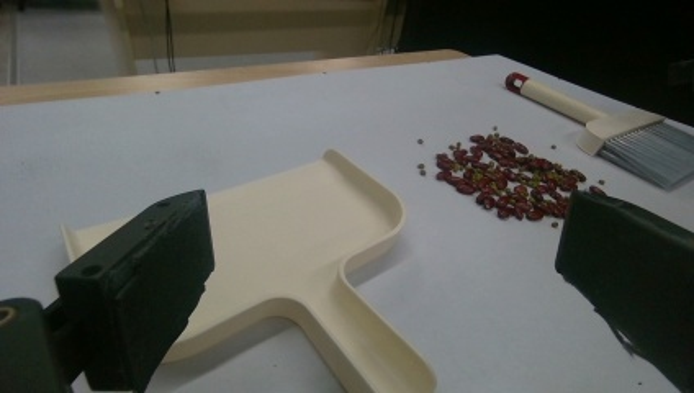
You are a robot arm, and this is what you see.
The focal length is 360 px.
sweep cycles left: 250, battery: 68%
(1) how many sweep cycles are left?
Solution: There are 250 sweep cycles left.
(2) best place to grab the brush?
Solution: By its handle, away from the bristles.
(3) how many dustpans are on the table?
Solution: There is one dustpan on the table.
(4) What distance is the spot at pixel <627, 282> from the camera at?
Solution: Approximately 7.4 centimeters.
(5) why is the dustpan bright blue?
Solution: It isn't blue, the dustpan is a cream or off-white colour.
